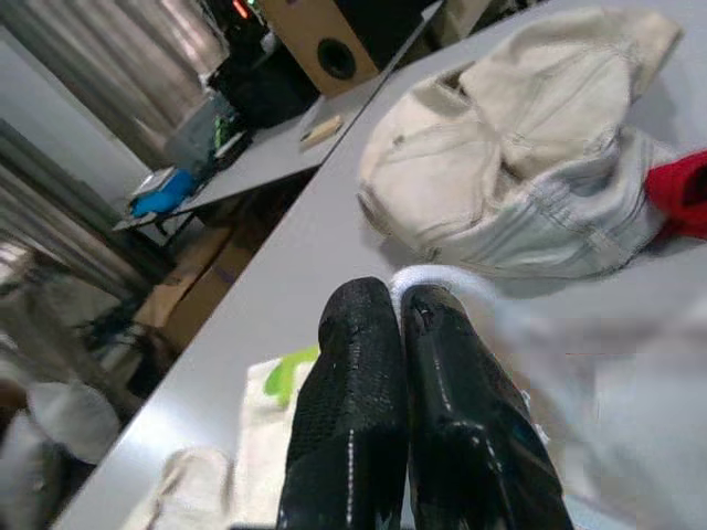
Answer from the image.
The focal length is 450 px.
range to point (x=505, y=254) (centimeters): 36
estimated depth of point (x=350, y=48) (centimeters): 105
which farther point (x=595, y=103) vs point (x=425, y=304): point (x=595, y=103)
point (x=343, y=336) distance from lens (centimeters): 7
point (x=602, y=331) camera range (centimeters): 32
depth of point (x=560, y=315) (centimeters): 35
